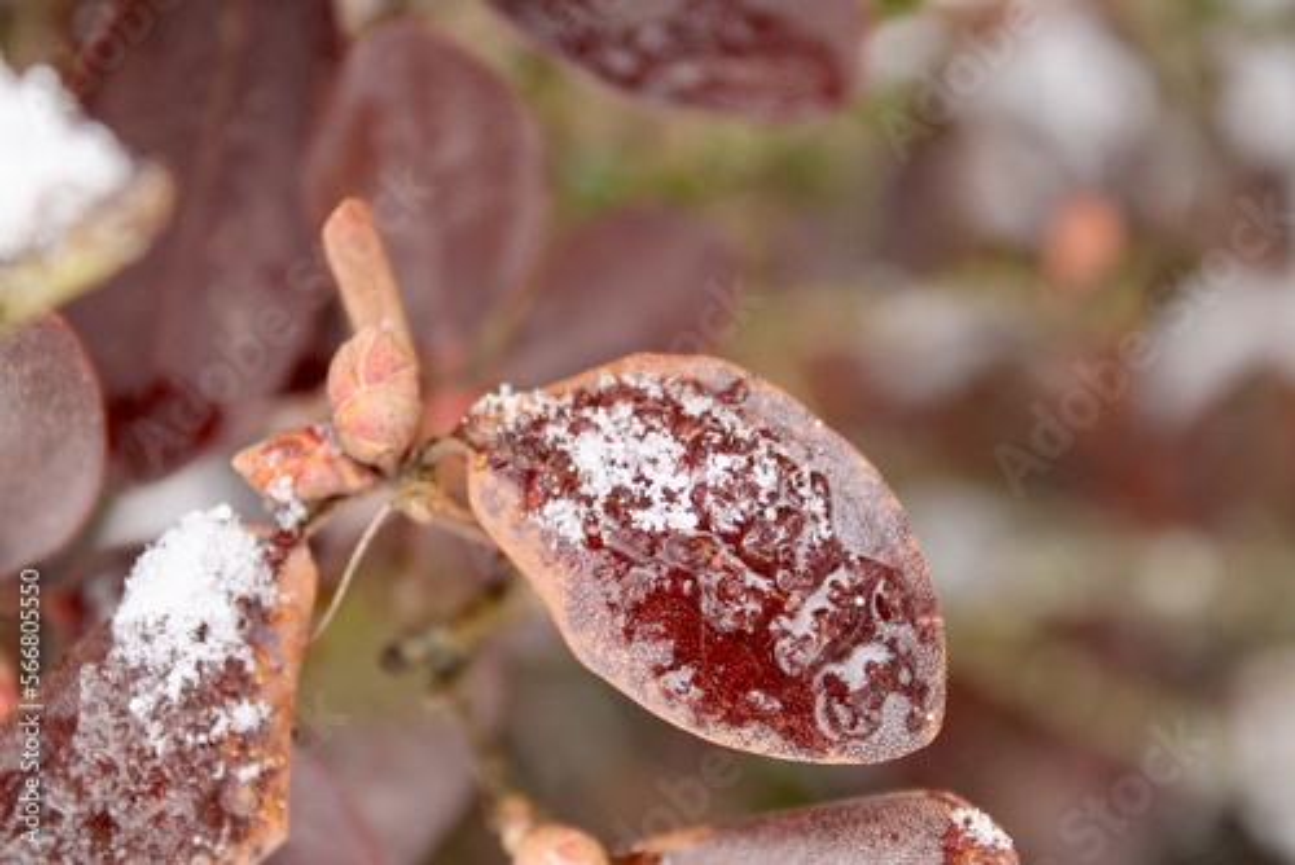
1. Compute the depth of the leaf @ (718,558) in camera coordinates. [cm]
13
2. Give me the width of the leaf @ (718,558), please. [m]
0.02
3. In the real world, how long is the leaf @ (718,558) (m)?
0.03
